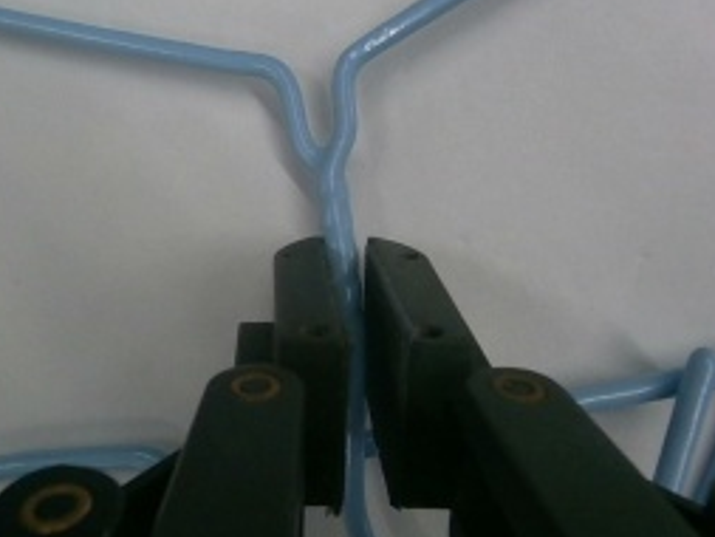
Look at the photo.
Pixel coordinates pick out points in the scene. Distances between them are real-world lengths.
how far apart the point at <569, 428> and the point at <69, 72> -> 0.108 m.
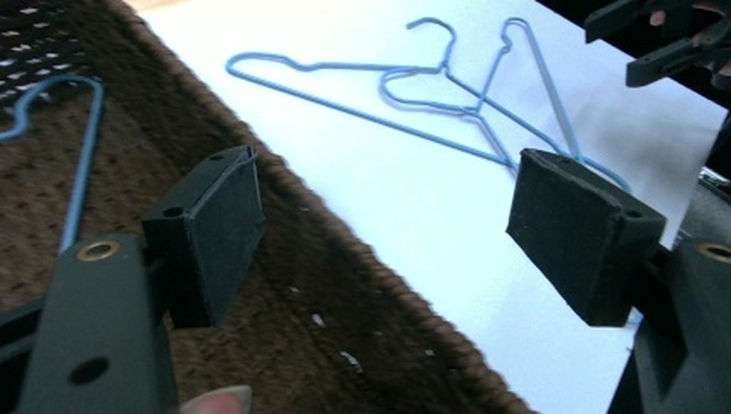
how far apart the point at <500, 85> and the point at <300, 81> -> 0.218 m.
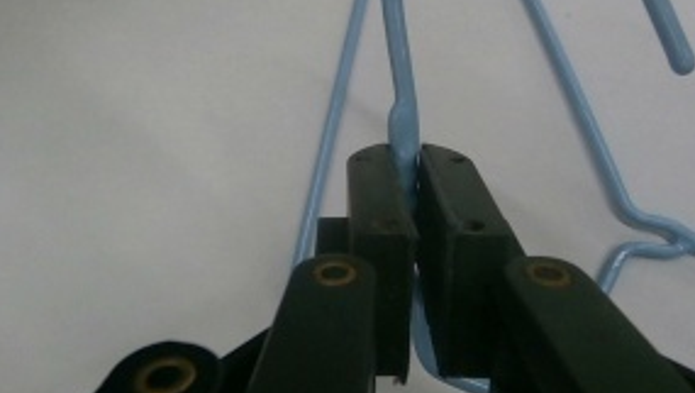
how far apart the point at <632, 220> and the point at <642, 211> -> 0.004 m.
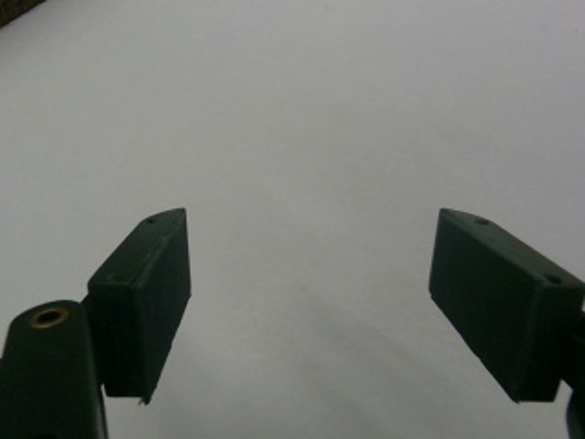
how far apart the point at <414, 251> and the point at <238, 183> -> 0.088 m.
